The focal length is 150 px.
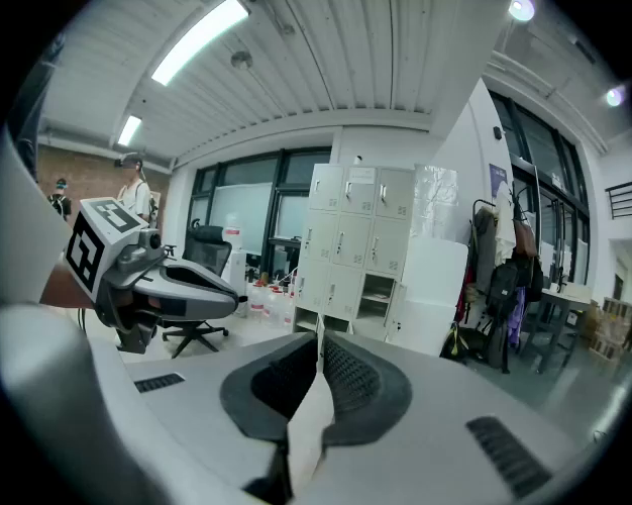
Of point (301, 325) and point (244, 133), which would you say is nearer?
point (301, 325)

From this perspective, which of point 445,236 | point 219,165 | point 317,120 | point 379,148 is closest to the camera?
point 445,236

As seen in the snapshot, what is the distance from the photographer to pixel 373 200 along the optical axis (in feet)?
4.065

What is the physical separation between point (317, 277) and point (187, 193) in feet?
13.981

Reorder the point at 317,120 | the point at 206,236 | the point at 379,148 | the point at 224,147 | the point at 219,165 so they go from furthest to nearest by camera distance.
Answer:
the point at 219,165
the point at 224,147
the point at 317,120
the point at 379,148
the point at 206,236

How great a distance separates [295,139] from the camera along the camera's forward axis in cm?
211.2

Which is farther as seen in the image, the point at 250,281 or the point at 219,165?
the point at 219,165

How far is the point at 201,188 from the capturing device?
3314mm

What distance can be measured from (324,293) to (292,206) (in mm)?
1568

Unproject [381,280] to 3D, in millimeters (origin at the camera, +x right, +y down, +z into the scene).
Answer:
(724, 308, 1603)

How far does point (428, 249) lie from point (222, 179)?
4008mm

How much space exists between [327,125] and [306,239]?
69.24 inches

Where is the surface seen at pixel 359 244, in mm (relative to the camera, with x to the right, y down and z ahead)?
(377, -66, 1279)

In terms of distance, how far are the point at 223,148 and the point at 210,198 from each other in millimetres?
1133

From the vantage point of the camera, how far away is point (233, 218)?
195.8cm

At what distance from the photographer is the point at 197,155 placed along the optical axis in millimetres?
2778

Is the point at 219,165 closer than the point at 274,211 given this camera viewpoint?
No

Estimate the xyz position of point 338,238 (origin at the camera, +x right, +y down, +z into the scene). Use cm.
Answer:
(20.2, -12.1, 134.2)

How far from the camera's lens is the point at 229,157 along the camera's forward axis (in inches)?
109.26

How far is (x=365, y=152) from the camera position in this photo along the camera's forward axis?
5.579 feet

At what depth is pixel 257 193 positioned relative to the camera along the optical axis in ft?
8.557

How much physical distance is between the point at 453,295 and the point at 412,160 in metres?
1.581

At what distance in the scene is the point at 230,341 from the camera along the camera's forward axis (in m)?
1.413
